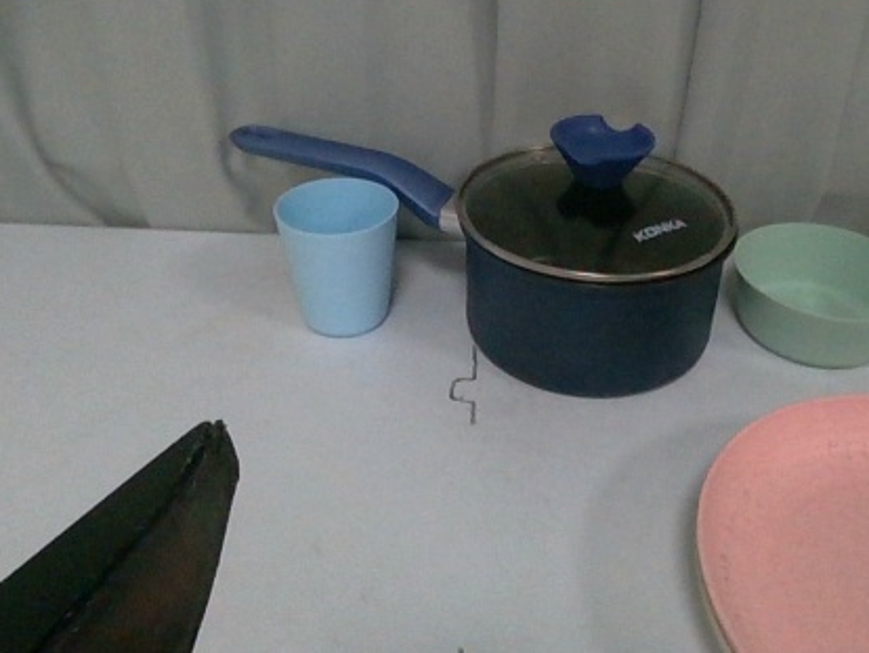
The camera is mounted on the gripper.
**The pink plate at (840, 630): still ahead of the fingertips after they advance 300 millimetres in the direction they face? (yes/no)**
no

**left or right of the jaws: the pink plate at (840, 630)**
right

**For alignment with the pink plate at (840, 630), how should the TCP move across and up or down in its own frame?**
right: 146 millimetres and down: 251 millimetres

